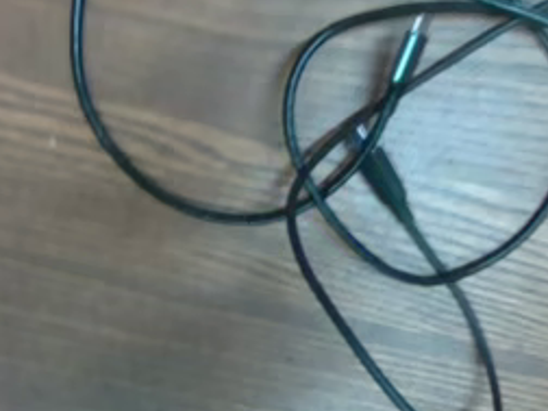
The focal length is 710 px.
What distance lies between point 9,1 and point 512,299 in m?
0.260

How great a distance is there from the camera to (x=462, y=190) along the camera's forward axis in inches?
12.72

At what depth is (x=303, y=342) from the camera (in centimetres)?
32.6

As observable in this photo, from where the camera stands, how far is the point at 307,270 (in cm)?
32.4

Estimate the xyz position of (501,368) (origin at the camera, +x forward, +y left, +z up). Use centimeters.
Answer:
(32.5, -10.9, -7.8)

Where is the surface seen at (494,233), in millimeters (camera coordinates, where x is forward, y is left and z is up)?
(323, -105, -13)

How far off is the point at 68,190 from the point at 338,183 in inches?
4.63

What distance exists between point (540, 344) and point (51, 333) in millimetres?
225

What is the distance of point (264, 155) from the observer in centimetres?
32.4

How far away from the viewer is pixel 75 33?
322 mm

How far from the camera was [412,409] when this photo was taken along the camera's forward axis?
32.5 cm

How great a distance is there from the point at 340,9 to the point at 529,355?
185mm

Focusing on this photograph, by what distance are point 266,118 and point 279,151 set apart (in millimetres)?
16

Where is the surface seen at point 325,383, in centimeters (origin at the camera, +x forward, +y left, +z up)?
(32.7, -2.4, -8.3)

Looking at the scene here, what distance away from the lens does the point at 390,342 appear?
1.068 feet

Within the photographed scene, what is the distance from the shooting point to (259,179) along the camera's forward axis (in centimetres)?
32.5

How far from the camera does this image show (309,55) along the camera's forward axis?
0.318m

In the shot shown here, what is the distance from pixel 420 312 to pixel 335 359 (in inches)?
1.79
